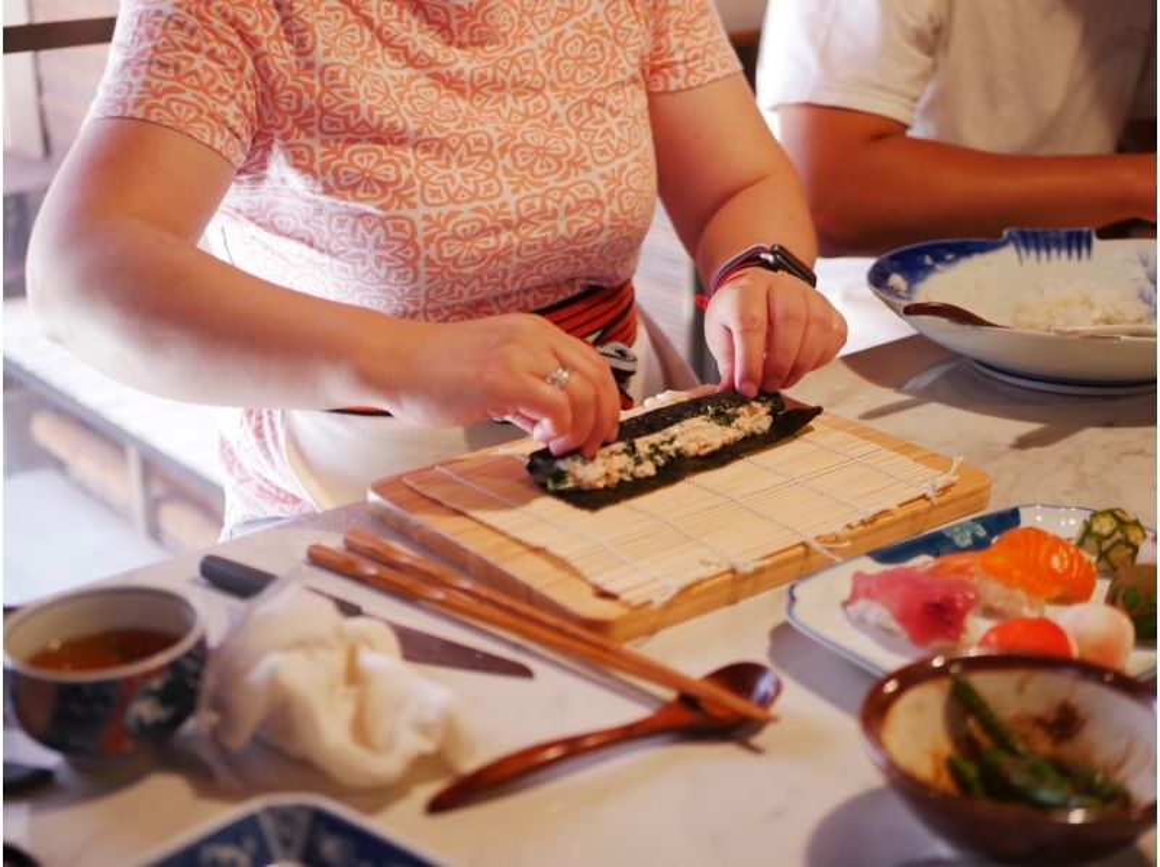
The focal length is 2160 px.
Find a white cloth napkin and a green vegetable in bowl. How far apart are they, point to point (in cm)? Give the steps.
White cloth napkin: at (325, 692), depth ≈ 94.0 cm
Green vegetable in bowl: at (1021, 766), depth ≈ 89.5 cm
Difference in the image plane ≈ 29.5 cm
Depth difference = 94.0 - 89.5 = 4.5 cm
Straight-line distance = √(difference in the image plane² + depth difference²) = √(29.5² + 4.5²) = 29.8 cm
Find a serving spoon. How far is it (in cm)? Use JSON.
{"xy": [603, 738], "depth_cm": 96.5}
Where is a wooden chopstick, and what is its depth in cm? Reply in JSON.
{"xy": [524, 628], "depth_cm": 104.7}
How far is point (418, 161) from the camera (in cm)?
132.5
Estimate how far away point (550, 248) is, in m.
1.383
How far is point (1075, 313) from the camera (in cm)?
145.0
